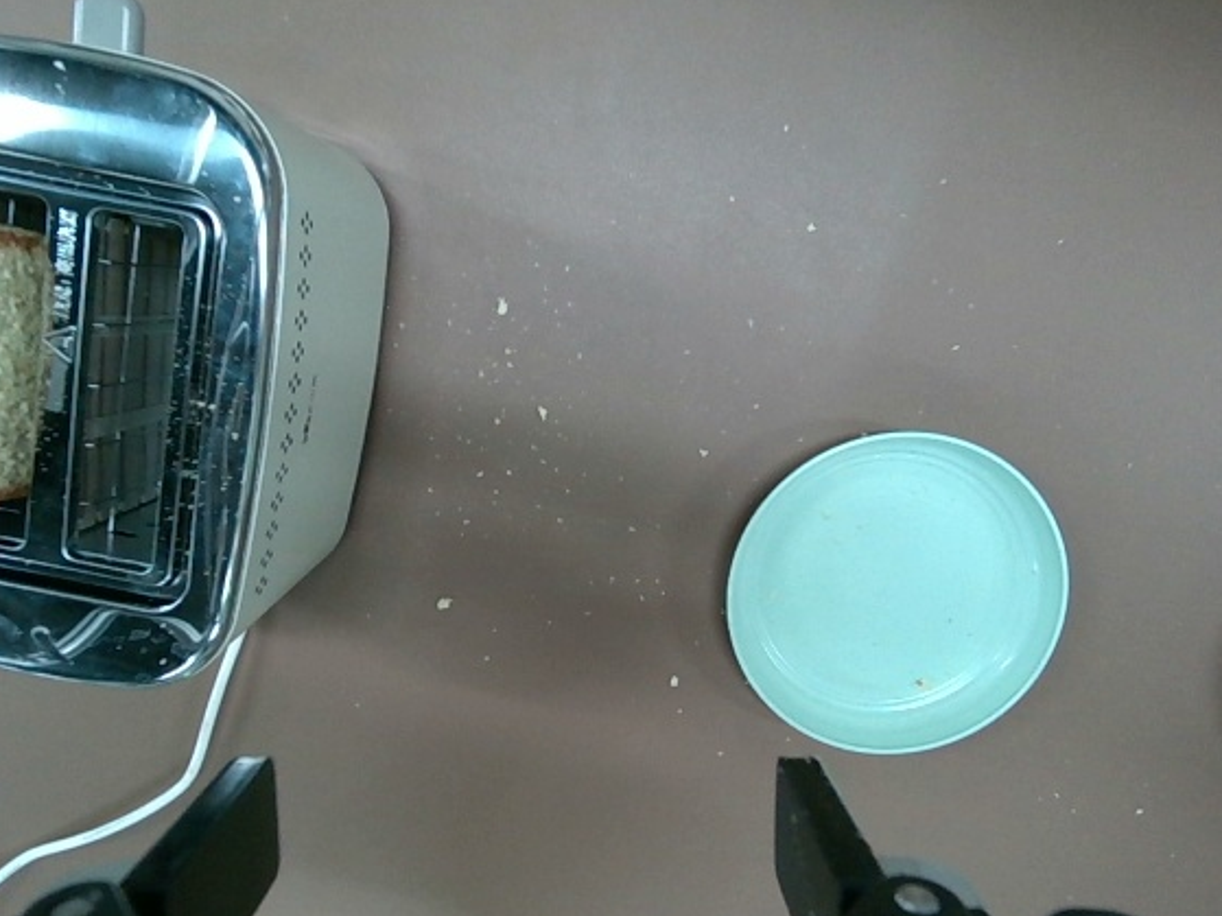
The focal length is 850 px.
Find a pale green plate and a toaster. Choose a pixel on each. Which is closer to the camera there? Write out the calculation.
Pale green plate: at (899, 589), depth ≈ 51.4 cm
Toaster: at (302, 359), depth ≈ 35.9 cm
Comparison: 35.9 < 51.4
Closer: toaster
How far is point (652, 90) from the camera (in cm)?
46.8
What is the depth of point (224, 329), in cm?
31.8
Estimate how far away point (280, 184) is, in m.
0.32
